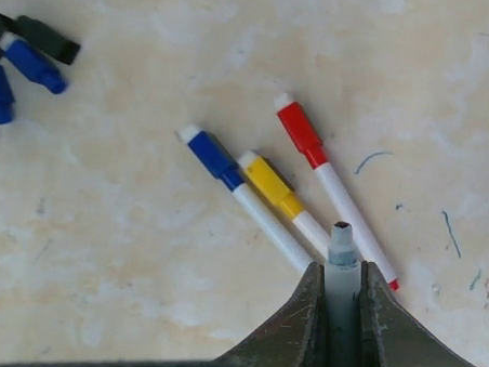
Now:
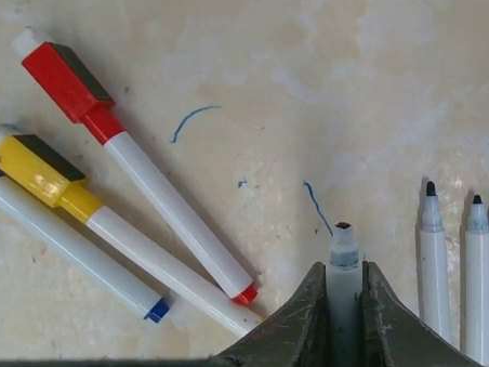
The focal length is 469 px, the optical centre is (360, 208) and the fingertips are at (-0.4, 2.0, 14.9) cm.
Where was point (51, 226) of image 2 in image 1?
[268, 219]
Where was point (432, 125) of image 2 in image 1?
out of view
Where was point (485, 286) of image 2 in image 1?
out of view
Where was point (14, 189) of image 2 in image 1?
[252, 192]
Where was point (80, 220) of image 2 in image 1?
[289, 217]
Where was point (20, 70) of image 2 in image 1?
[271, 118]
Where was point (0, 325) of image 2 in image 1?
[217, 285]
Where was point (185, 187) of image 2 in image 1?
[360, 205]
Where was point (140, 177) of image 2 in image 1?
[334, 193]
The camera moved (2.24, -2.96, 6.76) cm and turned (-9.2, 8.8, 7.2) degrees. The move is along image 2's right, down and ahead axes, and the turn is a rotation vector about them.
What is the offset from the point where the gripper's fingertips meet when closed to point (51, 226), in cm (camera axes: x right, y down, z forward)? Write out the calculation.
Same point in image 1: (268, 219)
Lens distortion: small
Corrected for the turn = (268, 219) rotated by (9.2, -8.8, -7.2) degrees = (187, 159)
Disparity in x = 187 - 51 = 136 px
Pixels from centre = 187 - 360 = -173 px
Depth = (focal length * move right - pixels from centre * move ahead) / disparity = (469 * 2.24 - (-173) * 6.76) / 136 = (1050.56 - (-1169.48)) / 136 = 2220.04 / 136 = 16.3 cm
Right of the camera ~ -10.9 cm
Down from the camera ~ 0.6 cm
Offset = (right, down, depth) - fingertips = (-10.9, 0.6, 16.3) - (-0.4, 2.0, 14.9) = (-10.5, -1.4, 1.4) cm
Between the fingers? no
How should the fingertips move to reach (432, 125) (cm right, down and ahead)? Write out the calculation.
Same point in image 1: out of view, so can't triangulate
Depth by eye ~ 16.4 cm
Right of the camera = (x - centre x) * depth / focal length = (432 - 360) * 16.4 / 469 = 2.5 cm
Down from the camera = (y - centre y) * depth / focal length = (125 - 208) * 16.4 / 469 = -2.9 cm
Offset = (right, down, depth) - fingertips = (2.5, -2.9, 16.4) - (-0.4, 2.0, 14.9) = (2.9, -4.9, 1.5) cm
Between the fingers? no
